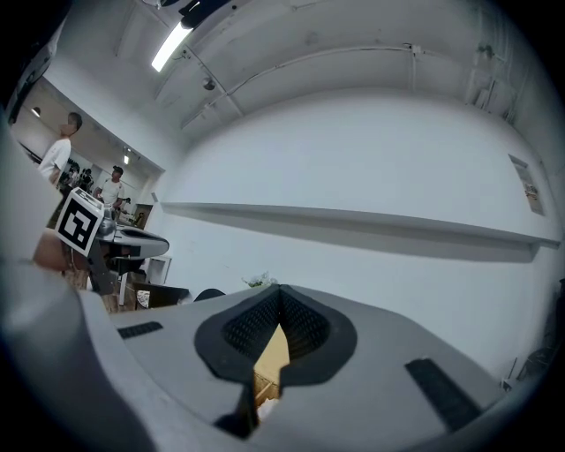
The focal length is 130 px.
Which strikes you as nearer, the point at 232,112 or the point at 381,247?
the point at 381,247

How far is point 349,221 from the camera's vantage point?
2.561ft

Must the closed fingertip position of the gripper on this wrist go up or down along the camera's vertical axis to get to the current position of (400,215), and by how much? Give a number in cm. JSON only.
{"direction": "up", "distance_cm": 8.4}

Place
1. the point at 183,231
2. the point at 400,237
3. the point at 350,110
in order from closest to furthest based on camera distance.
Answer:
1. the point at 400,237
2. the point at 350,110
3. the point at 183,231

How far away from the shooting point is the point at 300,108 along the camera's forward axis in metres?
1.233

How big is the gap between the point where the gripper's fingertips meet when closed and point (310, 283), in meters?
0.728

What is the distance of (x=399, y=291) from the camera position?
52.5 centimetres

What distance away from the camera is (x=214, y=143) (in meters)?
1.853

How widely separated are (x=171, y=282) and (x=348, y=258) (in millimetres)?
1941

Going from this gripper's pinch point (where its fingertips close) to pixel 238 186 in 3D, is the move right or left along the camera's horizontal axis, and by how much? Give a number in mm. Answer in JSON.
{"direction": "left", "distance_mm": 362}

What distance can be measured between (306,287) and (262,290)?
0.736m

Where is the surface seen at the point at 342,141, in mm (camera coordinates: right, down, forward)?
(434, -574, 819)

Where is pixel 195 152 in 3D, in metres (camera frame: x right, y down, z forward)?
(-1.688, -1.363, 2.161)

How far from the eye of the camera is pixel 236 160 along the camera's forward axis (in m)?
1.292

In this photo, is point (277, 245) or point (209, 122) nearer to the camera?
point (277, 245)

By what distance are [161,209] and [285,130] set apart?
108.73 inches

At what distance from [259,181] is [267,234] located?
41.2 cm

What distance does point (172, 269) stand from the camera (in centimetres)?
137.6

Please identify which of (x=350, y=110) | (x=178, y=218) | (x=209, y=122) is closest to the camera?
(x=350, y=110)

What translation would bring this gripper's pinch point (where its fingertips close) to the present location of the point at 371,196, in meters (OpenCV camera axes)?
(0.473, -0.187, 0.510)

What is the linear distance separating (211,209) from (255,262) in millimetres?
895

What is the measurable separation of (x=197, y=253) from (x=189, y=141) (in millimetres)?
2906

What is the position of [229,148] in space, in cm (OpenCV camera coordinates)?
(-65.3, -91.9, 148.6)

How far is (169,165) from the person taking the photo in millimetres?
2247

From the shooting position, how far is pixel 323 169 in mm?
799

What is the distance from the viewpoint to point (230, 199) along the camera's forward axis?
1.069 meters

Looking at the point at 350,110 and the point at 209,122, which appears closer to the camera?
the point at 350,110
